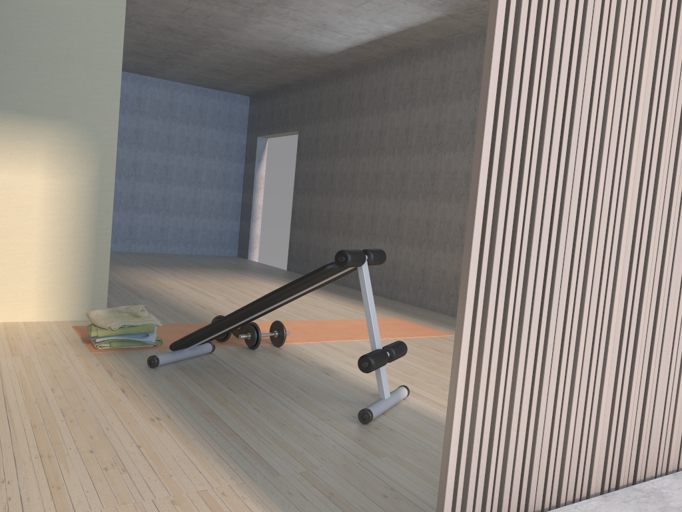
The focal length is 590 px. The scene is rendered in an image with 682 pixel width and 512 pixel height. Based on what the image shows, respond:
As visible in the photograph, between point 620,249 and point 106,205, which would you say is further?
point 106,205

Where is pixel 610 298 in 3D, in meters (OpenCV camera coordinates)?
(0.67, 0.10, 1.46)

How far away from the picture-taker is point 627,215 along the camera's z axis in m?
1.46

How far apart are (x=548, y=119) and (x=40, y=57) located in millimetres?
3644

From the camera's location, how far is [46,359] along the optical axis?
313 centimetres

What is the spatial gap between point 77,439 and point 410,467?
1.23m

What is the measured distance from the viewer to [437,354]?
411 centimetres

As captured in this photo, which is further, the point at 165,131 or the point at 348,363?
the point at 165,131

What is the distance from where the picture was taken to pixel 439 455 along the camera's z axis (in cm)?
233

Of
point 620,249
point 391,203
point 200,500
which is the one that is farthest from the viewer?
point 391,203

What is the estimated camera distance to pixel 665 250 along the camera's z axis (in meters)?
1.58

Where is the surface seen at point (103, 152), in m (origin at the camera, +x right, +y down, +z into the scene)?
(-1.65, -0.72, 4.10)

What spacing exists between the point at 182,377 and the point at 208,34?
4.77m

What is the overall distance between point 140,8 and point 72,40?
2.26 metres

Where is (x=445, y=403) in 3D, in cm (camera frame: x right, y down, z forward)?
(53, 75, 301)

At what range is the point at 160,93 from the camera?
9.36 metres

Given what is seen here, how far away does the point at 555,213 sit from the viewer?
1.32 metres

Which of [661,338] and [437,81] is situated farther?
[437,81]

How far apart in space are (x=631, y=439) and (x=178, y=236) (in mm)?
8930

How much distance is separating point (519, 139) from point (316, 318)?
395cm

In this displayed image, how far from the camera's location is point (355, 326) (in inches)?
191

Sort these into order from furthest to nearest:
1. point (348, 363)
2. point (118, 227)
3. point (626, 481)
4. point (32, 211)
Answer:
1. point (118, 227)
2. point (32, 211)
3. point (348, 363)
4. point (626, 481)

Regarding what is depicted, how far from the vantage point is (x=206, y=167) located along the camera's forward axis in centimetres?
989
